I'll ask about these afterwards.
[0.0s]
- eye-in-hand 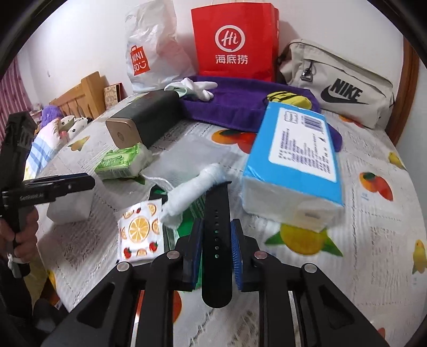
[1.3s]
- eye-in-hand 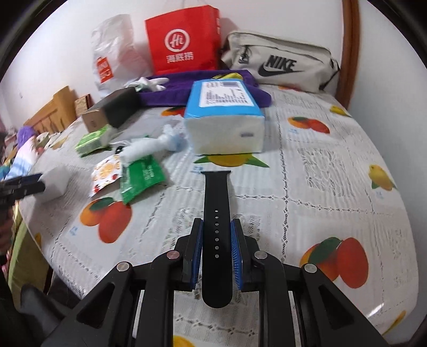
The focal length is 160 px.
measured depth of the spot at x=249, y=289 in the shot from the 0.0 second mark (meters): 0.066
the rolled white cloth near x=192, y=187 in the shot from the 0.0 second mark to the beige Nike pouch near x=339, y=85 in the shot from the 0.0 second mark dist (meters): 0.418
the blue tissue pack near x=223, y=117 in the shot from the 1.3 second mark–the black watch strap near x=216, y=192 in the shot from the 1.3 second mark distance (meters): 0.081
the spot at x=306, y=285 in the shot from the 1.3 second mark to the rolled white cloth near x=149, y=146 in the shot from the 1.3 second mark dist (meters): 0.203
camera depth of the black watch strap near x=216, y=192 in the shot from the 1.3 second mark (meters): 0.150
